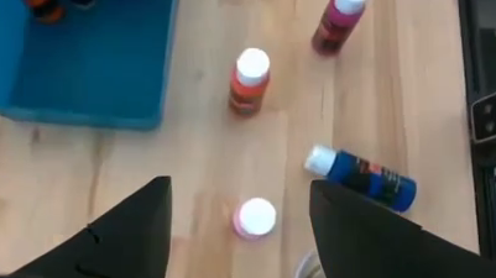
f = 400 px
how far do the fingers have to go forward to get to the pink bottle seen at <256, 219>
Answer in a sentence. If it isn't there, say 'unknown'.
The forward offset of the pink bottle seen at <256, 219> from the gripper's fingertips along the tool axis is 15.4 centimetres.
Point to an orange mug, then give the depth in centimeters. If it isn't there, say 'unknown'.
unknown
